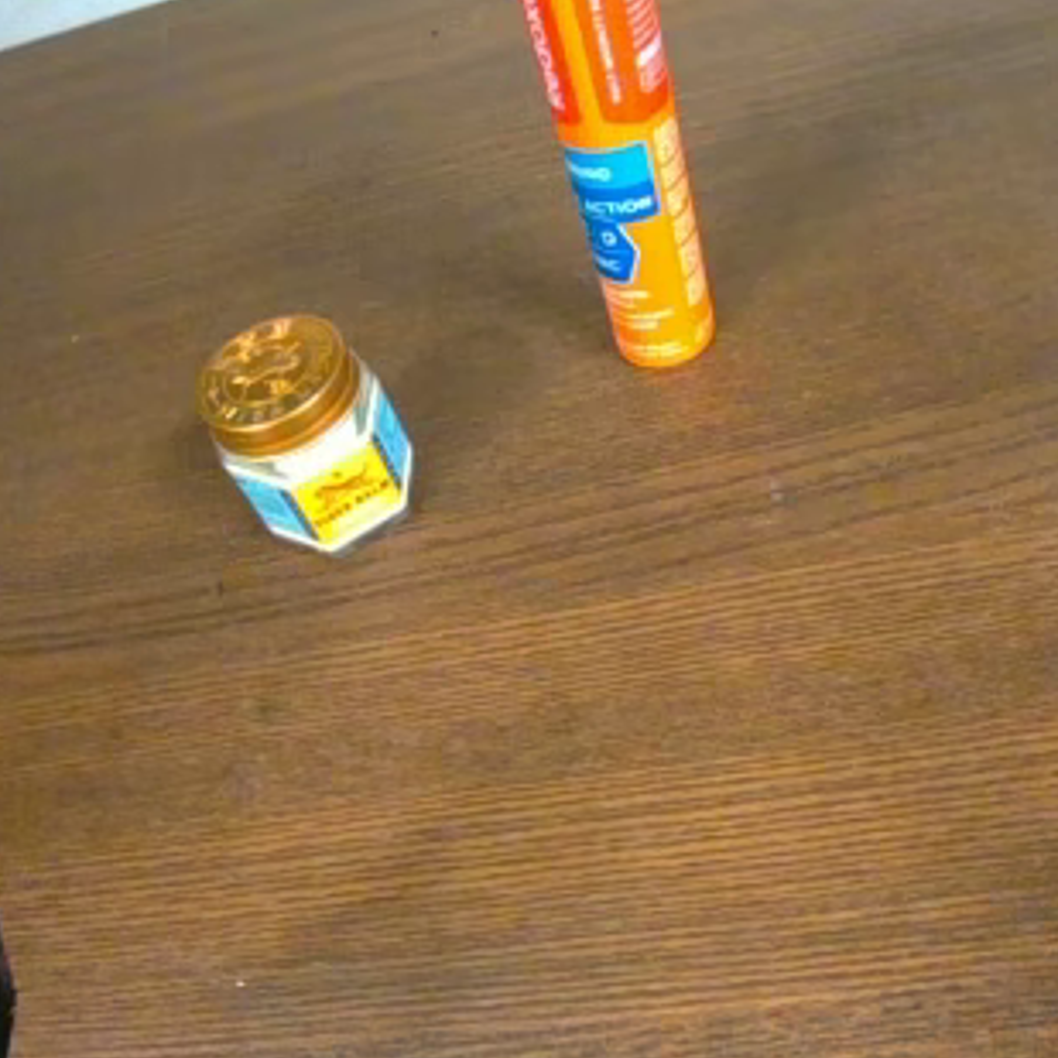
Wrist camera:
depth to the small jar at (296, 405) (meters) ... 0.261
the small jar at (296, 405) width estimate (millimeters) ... 42
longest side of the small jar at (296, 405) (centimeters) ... 5.9
